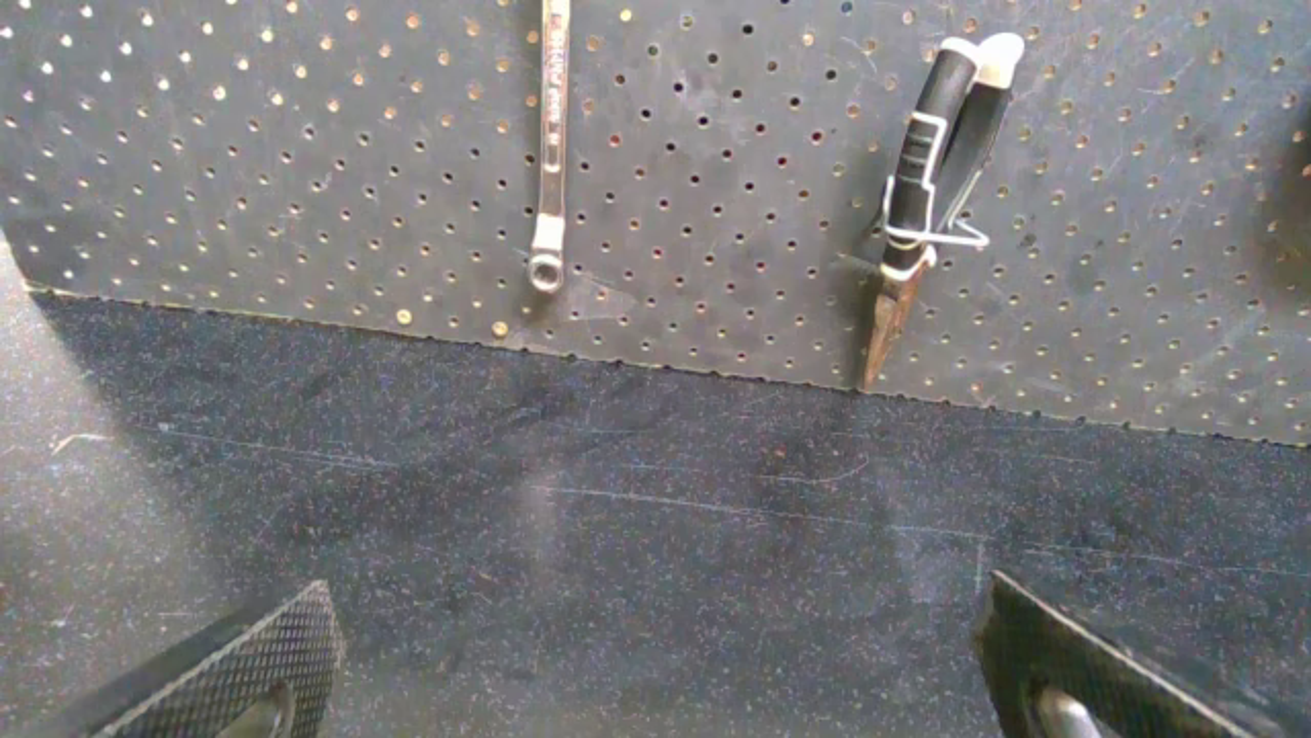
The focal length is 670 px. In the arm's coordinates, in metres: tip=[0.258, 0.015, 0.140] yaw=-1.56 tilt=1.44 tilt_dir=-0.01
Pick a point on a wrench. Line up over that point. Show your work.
Wrench: pixel (547, 142)
Going straight down, the gripper lands: below the image
Offset right in the image ≈ -0.056 m
Offset up in the image ≈ 0.238 m
Image right, in the arm's axes = (cos(yaw), sin(yaw)) = (cos(-1.56), sin(-1.56)) = (0.011, -1.000)
Image up, in the arm's axes = (-sin(yaw), cos(yaw)) = (1.000, 0.011)
Move = offset right × image right + offset up × image up = -0.056 × (0.011, -1.000) + 0.238 × (1.000, 0.011) = (0.237, 0.059) m
New position = tip + move = (0.258, 0.015) + (0.237, 0.059) = (0.495, 0.074) m
Length of the move = √(0.237² + 0.059²) = 0.244 m
Lined up before the move (within 0.02 m)? 0.244 ≥ 0.02, so no
